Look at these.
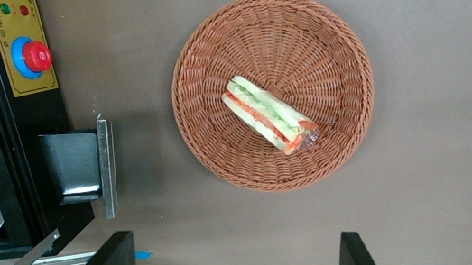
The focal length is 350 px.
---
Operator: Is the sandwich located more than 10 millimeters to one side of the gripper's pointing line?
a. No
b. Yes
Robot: b
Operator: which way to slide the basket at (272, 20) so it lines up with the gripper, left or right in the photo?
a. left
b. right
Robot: a
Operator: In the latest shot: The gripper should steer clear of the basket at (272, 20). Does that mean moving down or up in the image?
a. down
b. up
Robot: a
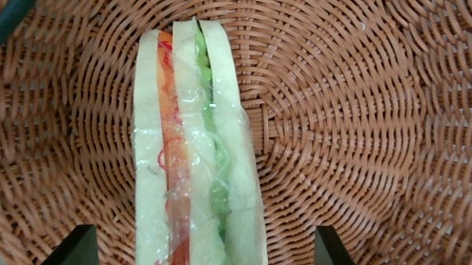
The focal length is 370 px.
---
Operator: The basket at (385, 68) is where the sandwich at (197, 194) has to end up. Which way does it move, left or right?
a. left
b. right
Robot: b
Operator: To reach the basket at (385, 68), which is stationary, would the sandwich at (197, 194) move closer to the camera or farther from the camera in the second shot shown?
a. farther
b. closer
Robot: a
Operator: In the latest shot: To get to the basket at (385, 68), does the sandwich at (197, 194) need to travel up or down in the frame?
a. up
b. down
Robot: a
